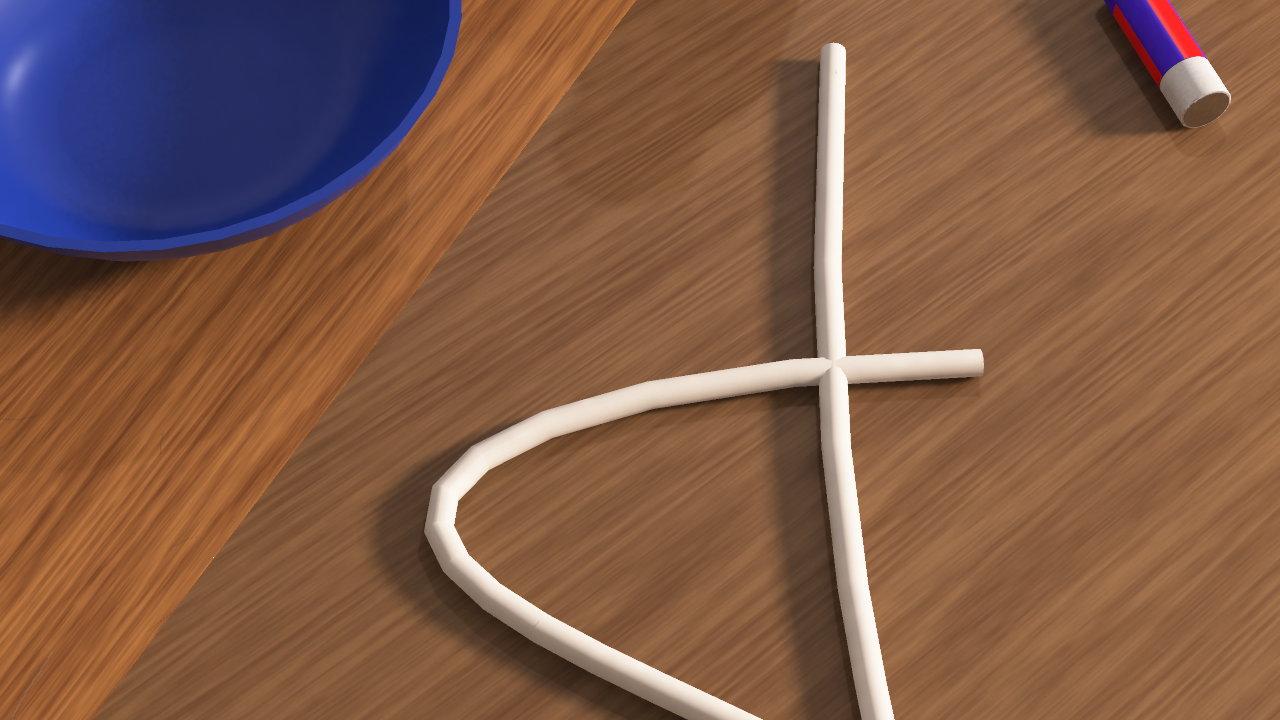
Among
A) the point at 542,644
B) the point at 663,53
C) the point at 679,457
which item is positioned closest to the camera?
the point at 542,644

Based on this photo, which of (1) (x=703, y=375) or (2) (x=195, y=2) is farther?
(2) (x=195, y=2)

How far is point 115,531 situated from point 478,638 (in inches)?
3.46

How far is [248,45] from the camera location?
0.52 metres

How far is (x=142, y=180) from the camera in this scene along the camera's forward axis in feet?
1.63

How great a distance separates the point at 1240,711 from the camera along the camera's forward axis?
42.5 centimetres

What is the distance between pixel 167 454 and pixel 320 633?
0.199 feet

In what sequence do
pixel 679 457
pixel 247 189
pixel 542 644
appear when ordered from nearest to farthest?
pixel 542 644 → pixel 679 457 → pixel 247 189

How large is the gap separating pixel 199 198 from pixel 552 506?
126 millimetres

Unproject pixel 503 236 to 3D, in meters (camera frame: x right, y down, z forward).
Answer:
(-0.035, -0.031, 0.495)

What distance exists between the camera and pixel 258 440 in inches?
18.06

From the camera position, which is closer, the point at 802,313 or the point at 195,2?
the point at 802,313

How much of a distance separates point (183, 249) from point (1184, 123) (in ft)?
0.86

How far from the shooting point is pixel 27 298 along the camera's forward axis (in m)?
0.48

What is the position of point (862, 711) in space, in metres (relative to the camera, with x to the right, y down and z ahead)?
(0.048, 0.076, 0.419)

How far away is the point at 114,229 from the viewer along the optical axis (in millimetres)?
484

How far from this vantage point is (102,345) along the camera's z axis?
473 mm

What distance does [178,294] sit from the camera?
482 millimetres

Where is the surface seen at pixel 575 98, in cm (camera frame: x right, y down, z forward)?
(-1.7, -7.0, 52.1)

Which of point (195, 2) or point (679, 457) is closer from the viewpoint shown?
point (679, 457)

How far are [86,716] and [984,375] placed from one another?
22.3 cm

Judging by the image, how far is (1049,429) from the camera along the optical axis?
46.5cm

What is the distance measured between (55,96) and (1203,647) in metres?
0.32
